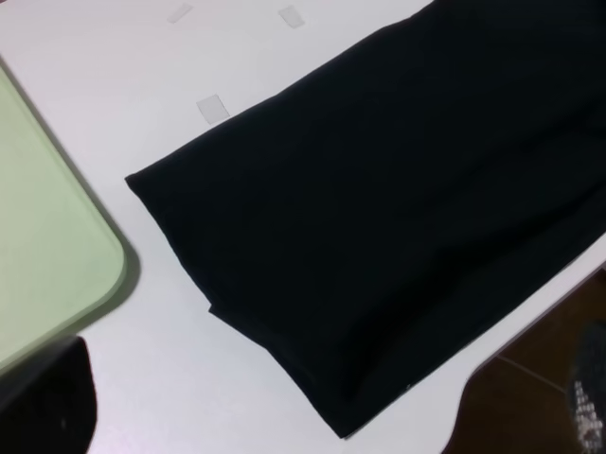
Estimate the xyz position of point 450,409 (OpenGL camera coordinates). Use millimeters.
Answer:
(89, -112, -350)

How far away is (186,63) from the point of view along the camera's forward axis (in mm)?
507

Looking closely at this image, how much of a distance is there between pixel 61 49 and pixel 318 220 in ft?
0.973

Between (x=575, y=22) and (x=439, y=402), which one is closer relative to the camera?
(x=439, y=402)

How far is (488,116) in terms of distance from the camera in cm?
44.5

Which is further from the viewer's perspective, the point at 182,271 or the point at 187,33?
the point at 187,33

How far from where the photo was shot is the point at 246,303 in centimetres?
38.6

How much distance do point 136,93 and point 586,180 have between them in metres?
0.362

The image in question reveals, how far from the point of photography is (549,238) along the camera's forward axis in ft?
1.313

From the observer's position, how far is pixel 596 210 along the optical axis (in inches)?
16.17

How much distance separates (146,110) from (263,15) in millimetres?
146

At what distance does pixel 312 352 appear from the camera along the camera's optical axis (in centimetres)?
36.7

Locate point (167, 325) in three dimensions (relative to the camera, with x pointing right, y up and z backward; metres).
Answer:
(-0.090, -0.068, -0.384)

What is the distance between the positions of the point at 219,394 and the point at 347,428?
0.081 metres

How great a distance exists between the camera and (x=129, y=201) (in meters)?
0.435

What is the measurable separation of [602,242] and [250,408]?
0.264 metres

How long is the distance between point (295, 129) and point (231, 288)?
135 mm

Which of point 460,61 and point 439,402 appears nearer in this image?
point 439,402

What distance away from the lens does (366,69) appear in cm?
47.0

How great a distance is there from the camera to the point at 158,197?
0.429 m

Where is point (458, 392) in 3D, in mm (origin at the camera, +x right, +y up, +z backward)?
(96, -103, -355)
